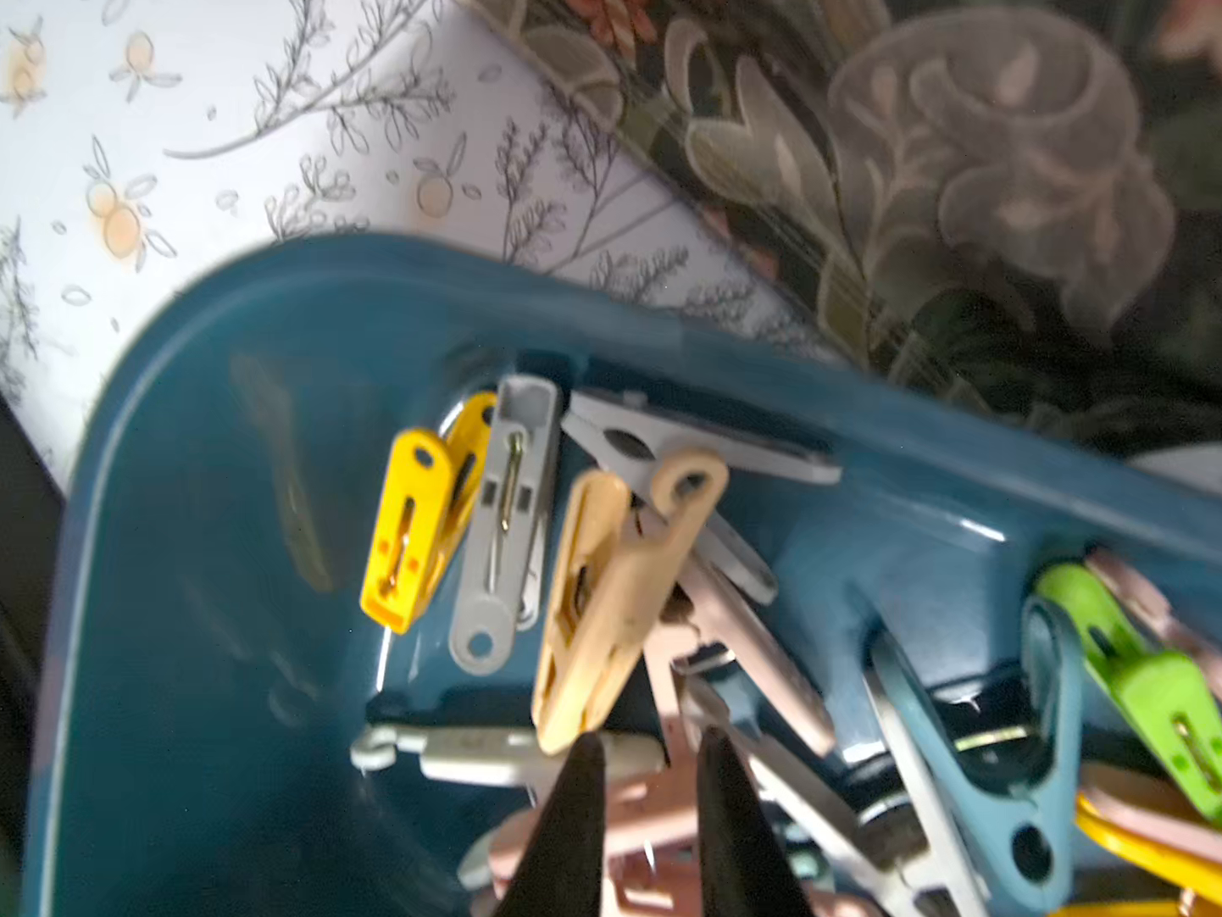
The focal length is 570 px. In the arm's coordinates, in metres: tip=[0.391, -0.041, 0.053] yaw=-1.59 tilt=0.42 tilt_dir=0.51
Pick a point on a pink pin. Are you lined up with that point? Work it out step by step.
Pink pin: at (638, 803)
Going straight down, the gripper lands at: (672, 689)
Offset right in the image ≈ -0.007 m
Offset up in the image ≈ -0.021 m
Image right, in the arm's axes = (cos(yaw), sin(yaw)) = (cos(-1.59), sin(-1.59)) = (-0.019, -1.000)
Image up, in the arm's axes = (-sin(yaw), cos(yaw)) = (1.000, -0.019)
Move = offset right · image right + offset up · image up = -0.007 · (-0.019, -1.000) + (-0.021) · (1.000, -0.019) = (-0.021, 0.007) m
Target = tip + move = (0.391, -0.041) + (-0.021, 0.007) = (0.370, -0.034) m
Length of the move = √((-0.021)² + 0.007²) = 0.022 m
Lined up (within 0.02 m)? 0.022 ≥ 0.02, so no
